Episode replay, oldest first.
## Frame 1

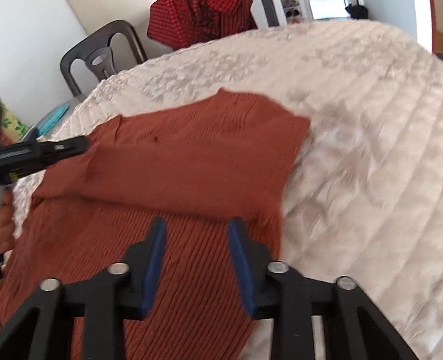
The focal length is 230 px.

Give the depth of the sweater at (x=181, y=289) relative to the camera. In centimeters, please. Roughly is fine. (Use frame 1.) 13 centimeters
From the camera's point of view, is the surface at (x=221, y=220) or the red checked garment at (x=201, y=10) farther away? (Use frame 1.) the red checked garment at (x=201, y=10)
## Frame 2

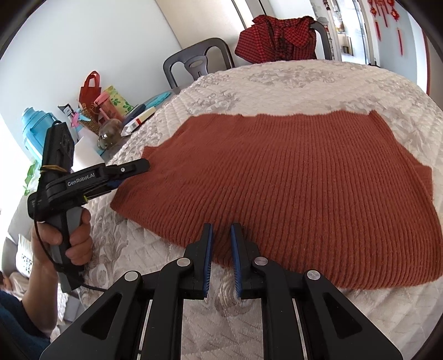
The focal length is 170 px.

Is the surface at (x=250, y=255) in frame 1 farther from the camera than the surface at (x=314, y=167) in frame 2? no
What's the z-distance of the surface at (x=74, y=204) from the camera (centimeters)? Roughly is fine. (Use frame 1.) 23 centimeters
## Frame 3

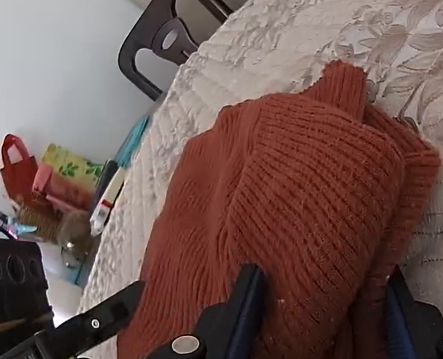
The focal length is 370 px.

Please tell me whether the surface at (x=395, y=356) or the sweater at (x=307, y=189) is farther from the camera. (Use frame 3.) the sweater at (x=307, y=189)
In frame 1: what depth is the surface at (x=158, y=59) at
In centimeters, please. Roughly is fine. 54 centimeters
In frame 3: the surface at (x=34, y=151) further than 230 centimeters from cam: no
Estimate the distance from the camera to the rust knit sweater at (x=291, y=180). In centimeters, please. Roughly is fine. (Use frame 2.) 13 centimeters
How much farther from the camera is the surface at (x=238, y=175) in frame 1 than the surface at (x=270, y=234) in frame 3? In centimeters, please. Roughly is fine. 6 centimeters
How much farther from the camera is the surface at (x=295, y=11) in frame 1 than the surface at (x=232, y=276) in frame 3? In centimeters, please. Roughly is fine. 215 centimeters
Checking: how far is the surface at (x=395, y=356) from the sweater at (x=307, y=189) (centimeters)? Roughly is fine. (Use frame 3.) 6 centimeters
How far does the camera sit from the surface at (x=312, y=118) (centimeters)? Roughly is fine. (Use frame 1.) 20 centimeters
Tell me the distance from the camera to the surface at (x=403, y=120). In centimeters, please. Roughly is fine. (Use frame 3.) 14 centimeters
